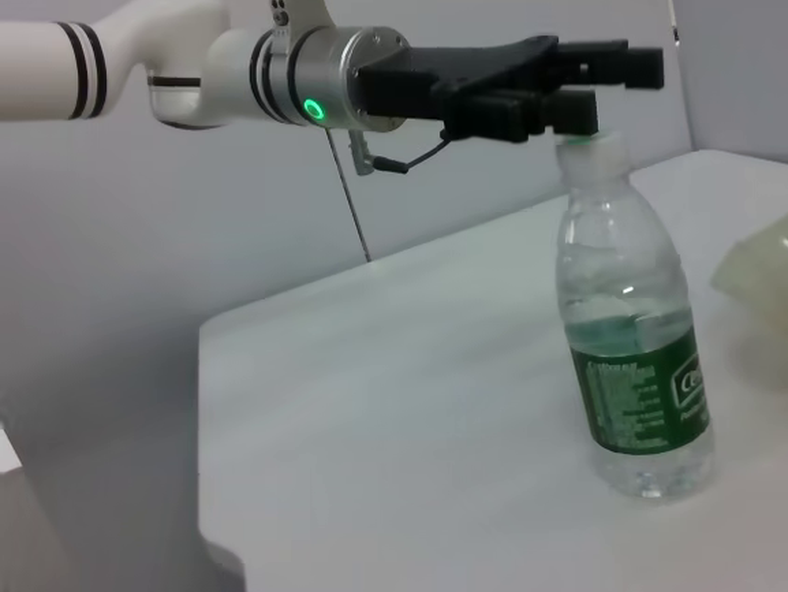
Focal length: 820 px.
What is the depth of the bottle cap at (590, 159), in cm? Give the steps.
True size ~ 3.0 cm
Endpoints: (561, 167), (627, 149)
Apparent size = sqrt((627 - 561)**2 + (167 - 149)**2) = 68 px
Distance = focal length * true size / apparent size = 820 * 3.0 / 68 = 36.2 cm
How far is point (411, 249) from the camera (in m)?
0.898
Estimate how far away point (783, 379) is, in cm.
47.5
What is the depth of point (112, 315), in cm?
84.5
